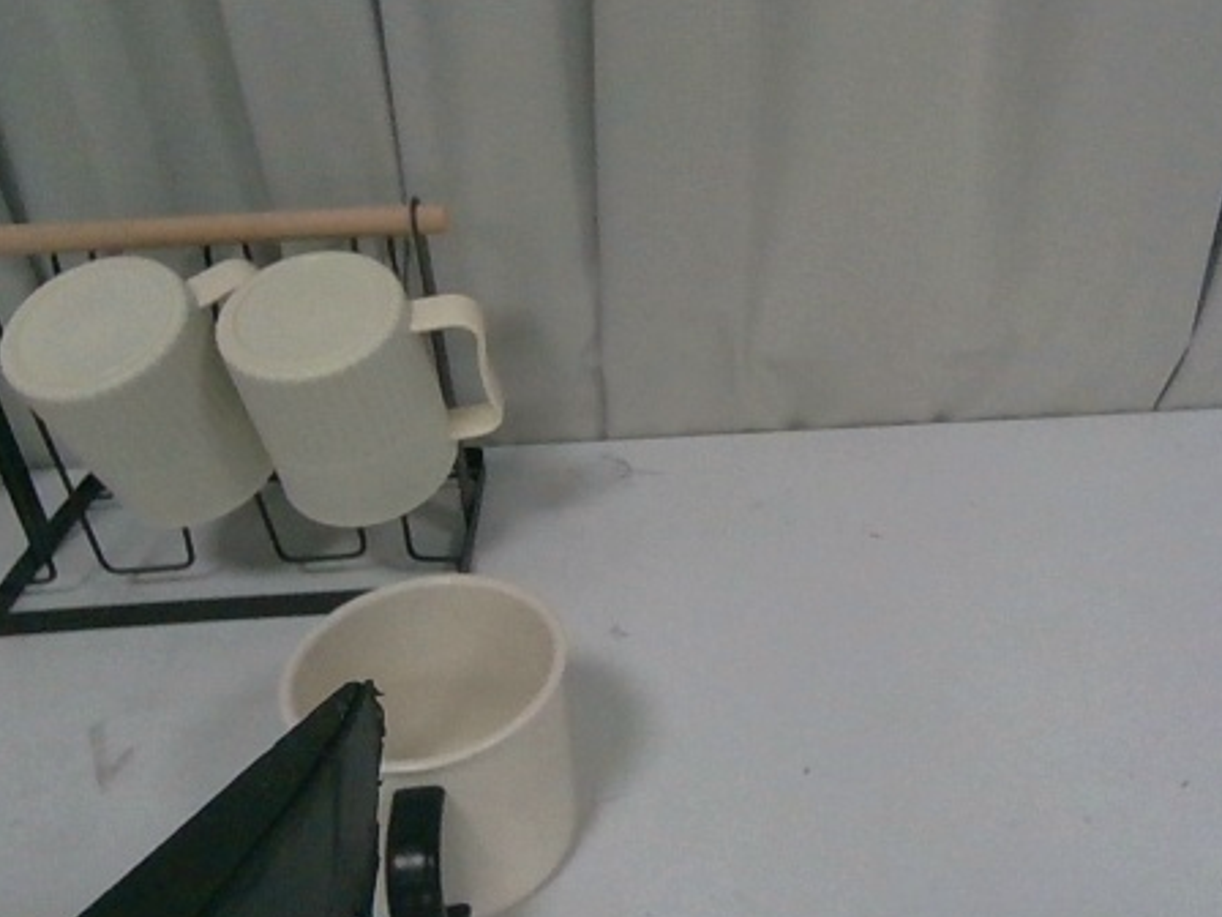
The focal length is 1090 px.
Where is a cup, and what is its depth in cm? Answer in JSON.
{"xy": [462, 656], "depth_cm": 41.8}
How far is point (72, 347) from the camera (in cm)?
42.0
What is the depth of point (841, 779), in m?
0.427
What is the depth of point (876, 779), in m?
0.427
